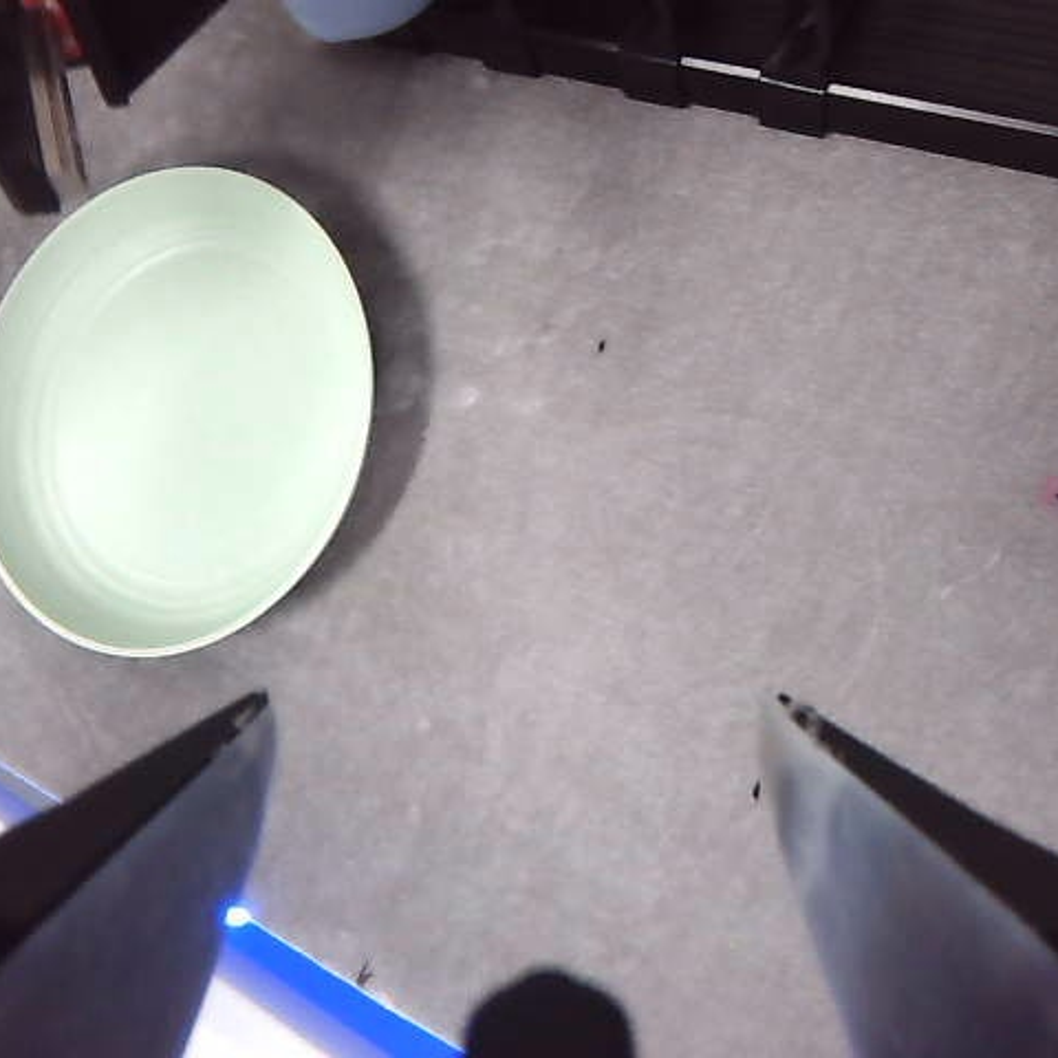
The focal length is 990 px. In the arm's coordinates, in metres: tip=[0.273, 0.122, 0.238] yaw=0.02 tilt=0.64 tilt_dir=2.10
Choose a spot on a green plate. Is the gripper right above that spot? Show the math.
Green plate: at (168, 408)
Going straight down, the gripper lands at: (760, 733)
Gap right in the picture ≈ -0.247 m
Gap up in the picture ≈ 0.132 m
Picture right, in the arm's axes = (cos(yaw), sin(yaw)) = (cos(0.02), sin(0.02)) = (1.000, 0.020)
Picture up, in the arm's axes = (-sin(yaw), cos(yaw)) = (-0.020, 1.000)
Move = gap right · picture right + gap up · picture up = -0.247 · (1.000, 0.020) + 0.132 · (-0.020, 1.000) = (-0.250, 0.127) m
New position = tip + move = (0.273, 0.122) + (-0.250, 0.127) = (0.023, 0.249) m
Length of the move = √((-0.250)² + 0.127²) = 0.280 m
Lined up (within 0.02 m)? 0.280 ≥ 0.02, so no
